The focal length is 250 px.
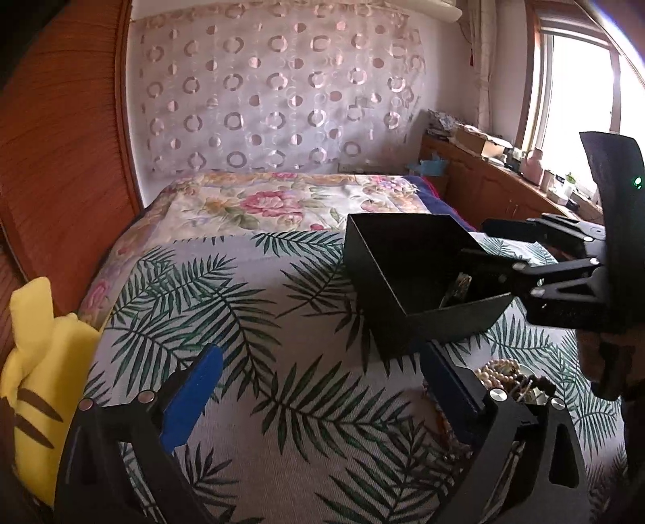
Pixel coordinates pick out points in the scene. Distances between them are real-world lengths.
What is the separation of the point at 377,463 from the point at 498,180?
1669 millimetres

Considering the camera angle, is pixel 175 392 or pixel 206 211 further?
pixel 206 211

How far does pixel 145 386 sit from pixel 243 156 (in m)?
1.94

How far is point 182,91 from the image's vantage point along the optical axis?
1.24 meters

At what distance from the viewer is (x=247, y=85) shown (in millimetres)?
1361

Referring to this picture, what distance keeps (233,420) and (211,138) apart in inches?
78.23

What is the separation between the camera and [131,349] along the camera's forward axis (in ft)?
0.54

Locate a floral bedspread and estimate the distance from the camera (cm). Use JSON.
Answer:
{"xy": [278, 202], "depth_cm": 100.3}

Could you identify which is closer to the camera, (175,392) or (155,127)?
(175,392)

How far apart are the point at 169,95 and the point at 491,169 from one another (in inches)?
91.73

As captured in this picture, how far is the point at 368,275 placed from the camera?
0.20 metres

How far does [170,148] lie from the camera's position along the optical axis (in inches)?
59.42

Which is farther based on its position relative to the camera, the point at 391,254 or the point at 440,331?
the point at 391,254

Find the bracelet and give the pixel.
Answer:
(460, 288)

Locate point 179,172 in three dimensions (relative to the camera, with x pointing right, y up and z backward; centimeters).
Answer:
(-116.3, 82.8, -166.0)

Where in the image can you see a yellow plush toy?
(36, 375)

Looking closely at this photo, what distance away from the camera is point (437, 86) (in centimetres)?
152.3

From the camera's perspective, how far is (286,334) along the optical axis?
197 millimetres

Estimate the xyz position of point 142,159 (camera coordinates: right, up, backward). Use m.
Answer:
(-1.478, 0.941, -1.480)

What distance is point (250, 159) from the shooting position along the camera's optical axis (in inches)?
69.19
